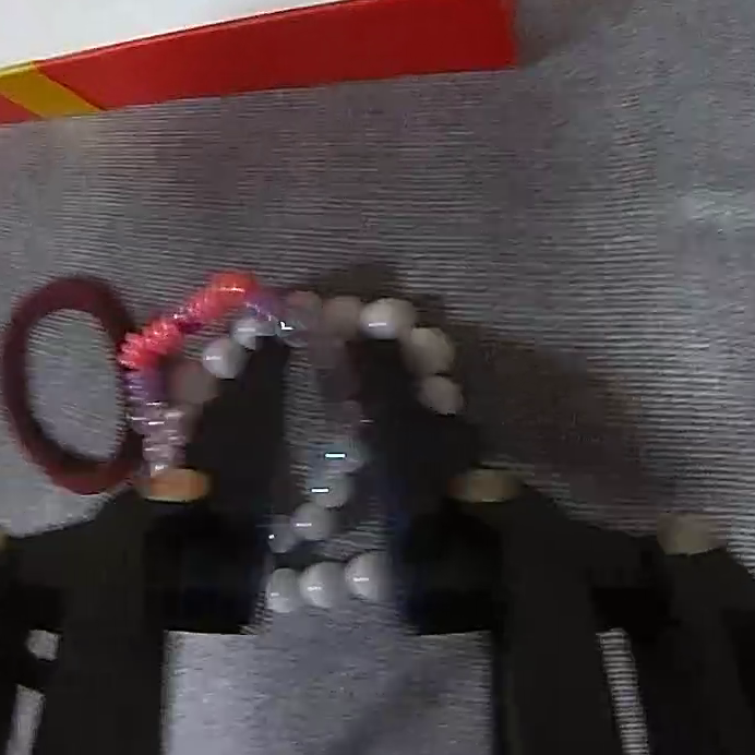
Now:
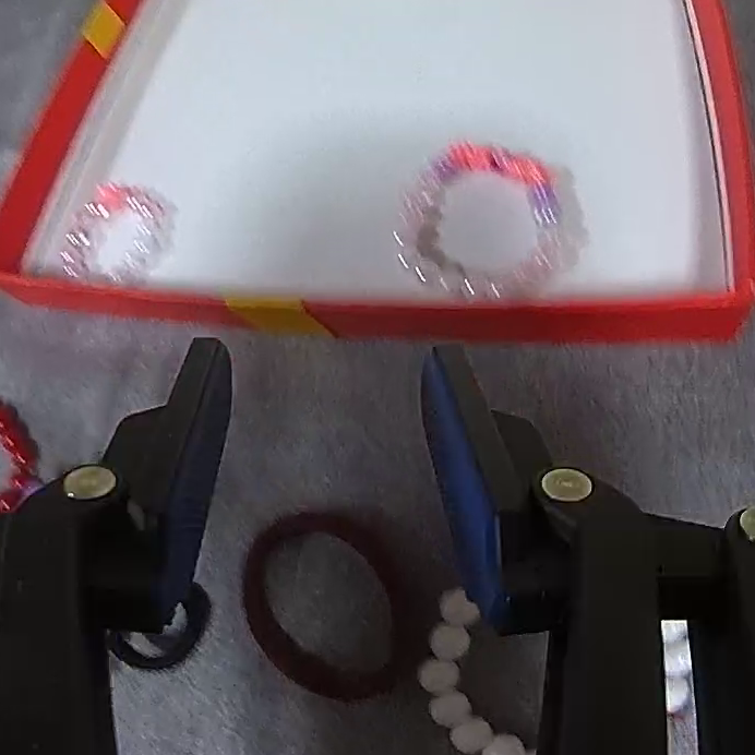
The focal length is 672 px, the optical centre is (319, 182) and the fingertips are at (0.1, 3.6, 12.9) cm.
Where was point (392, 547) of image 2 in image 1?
[130, 311]
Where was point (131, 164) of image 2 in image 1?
out of view
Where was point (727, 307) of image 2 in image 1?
out of view
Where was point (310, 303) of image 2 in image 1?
[47, 67]
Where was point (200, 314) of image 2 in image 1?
out of view
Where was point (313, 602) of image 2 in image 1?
[66, 387]
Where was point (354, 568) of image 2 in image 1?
[99, 343]
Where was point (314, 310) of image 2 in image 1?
[54, 73]
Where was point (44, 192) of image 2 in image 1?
out of view
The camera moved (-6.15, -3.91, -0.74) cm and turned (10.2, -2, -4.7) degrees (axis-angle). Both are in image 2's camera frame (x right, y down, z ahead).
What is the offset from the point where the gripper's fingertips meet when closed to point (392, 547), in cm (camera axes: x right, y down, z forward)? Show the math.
In image 1: (130, 311)
Lens distortion: large, but it has little effect on this depth
With the camera's turn undone = (130, 311) rotated by (-10.2, 2, 4.7) degrees = (131, 423)
Disparity in x = 131 - 392 = -261 px
Pixels from centre = 131 - 319 = -188 px
Depth = (focal length * move right - pixels from centre * move ahead) / disparity = (672 * (-6.15) - (-188) * (-0.74)) / (-261) = (-4132.8 - 139.12) / (-261) = -4271.92 / (-261) = 16.4 cm
Right of the camera: about 2.0 cm
Down from the camera: about 10.0 cm
From the fingertips = (right, down, depth) - fingertips = (2.0, 10.0, 16.4) - (0.1, 3.6, 12.9) = (1.9, 6.4, 3.5) cm
Between the fingers? no
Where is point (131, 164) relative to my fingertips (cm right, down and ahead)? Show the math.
In image 1: out of view, so can't triangulate
Estimated depth: about 27.8 cm
Right of the camera: about -8.0 cm
Down from the camera: about -0.8 cm
From the fingertips = (right, down, depth) - fingertips = (-8.0, -0.8, 27.8) - (0.1, 3.6, 12.9) = (-8.1, -4.4, 14.9) cm
Between the fingers? no
